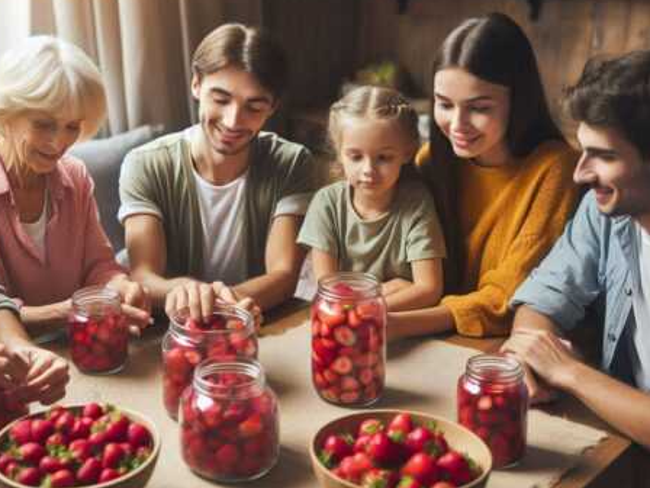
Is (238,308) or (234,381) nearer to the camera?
(234,381)

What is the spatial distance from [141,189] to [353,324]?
777 millimetres

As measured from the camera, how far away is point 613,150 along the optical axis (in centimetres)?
158

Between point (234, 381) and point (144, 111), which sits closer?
point (234, 381)

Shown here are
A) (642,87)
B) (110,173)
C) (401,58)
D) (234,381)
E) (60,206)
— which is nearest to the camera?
(234,381)

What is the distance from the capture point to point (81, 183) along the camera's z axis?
212 cm

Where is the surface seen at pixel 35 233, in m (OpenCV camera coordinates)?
(-0.57, -0.02, 2.03)

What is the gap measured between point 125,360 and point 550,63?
2295mm

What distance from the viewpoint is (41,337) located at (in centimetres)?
178

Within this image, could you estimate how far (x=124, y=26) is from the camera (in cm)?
297

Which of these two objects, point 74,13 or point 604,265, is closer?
point 604,265

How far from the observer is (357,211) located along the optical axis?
1.99 metres

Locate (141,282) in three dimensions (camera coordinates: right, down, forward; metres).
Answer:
(-0.36, 0.08, 2.01)

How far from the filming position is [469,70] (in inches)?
75.7

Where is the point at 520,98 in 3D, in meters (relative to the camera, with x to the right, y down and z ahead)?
(0.36, -0.27, 1.97)

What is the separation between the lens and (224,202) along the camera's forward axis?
7.08 feet

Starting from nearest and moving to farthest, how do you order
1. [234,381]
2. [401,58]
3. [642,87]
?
[234,381], [642,87], [401,58]

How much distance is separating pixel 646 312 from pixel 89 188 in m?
1.12

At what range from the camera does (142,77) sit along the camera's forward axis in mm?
3004

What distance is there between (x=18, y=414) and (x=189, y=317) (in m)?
0.34

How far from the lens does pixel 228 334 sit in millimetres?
1477

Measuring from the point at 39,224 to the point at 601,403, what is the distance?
3.71ft

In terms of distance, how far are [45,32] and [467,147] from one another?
1.52m
